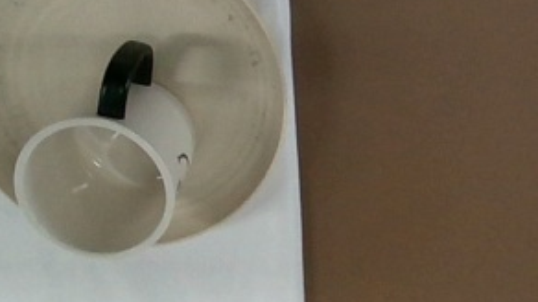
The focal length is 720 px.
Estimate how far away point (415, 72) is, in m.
0.505
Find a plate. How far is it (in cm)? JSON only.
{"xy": [43, 21], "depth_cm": 48.4}
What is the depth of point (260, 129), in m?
0.506
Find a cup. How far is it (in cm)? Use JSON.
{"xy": [96, 177], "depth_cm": 51.2}
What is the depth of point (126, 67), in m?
0.435
